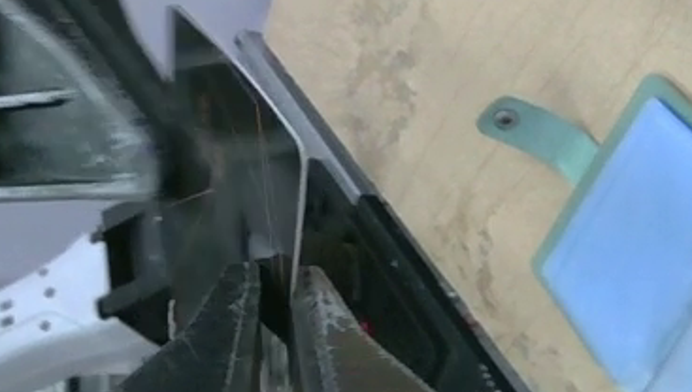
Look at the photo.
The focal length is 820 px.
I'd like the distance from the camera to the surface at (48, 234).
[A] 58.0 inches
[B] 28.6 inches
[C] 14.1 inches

[B] 28.6 inches

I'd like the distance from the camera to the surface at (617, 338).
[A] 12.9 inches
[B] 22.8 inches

[A] 12.9 inches

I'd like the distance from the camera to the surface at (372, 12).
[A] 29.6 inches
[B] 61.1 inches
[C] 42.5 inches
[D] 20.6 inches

[D] 20.6 inches

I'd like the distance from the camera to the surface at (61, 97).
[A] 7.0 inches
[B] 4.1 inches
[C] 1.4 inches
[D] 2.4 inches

[A] 7.0 inches

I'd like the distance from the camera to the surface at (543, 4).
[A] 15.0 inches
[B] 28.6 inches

[A] 15.0 inches

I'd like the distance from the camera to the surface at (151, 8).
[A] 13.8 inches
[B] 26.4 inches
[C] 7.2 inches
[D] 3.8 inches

[B] 26.4 inches

